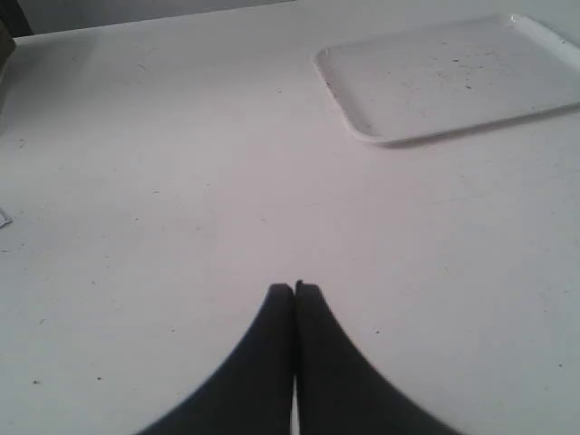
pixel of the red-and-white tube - Red-and-white tube not visible.
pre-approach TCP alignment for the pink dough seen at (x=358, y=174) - Can't see any pink dough.
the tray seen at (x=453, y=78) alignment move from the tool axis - 16.5 centimeters to the right; 2.5 centimeters up.
